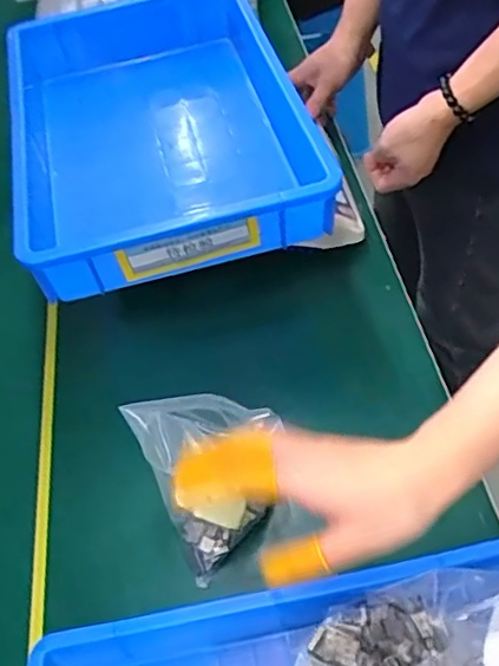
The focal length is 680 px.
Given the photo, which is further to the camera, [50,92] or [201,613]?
[50,92]

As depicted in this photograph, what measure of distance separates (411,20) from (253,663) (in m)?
0.645

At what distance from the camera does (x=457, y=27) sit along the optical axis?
70.6 cm

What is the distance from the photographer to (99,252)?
0.582 meters

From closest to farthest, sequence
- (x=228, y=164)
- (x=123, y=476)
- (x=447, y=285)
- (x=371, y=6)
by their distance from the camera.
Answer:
(x=123, y=476), (x=228, y=164), (x=371, y=6), (x=447, y=285)

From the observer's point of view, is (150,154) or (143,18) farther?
(143,18)

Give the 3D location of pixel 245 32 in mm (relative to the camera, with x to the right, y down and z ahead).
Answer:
(-5, -381, 861)

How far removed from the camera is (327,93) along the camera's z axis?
904mm

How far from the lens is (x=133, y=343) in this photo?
0.748m

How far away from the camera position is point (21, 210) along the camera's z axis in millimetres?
617

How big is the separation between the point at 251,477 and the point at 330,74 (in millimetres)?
641

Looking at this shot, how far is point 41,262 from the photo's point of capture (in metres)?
0.577

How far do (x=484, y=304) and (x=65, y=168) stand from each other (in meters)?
0.631

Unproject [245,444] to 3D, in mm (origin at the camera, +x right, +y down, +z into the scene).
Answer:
(-2, 70, 427)

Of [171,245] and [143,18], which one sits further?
[143,18]

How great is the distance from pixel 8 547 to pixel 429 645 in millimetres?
372

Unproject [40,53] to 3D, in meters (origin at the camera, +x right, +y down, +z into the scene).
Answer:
(-0.267, -0.357, 0.861)

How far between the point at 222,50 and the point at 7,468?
585 millimetres

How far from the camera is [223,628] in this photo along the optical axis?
1.742 ft

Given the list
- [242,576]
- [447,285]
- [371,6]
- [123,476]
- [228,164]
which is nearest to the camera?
[242,576]

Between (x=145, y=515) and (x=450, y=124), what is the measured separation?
49.2cm

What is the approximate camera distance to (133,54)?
89.0cm

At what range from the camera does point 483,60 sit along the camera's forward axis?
2.151 feet
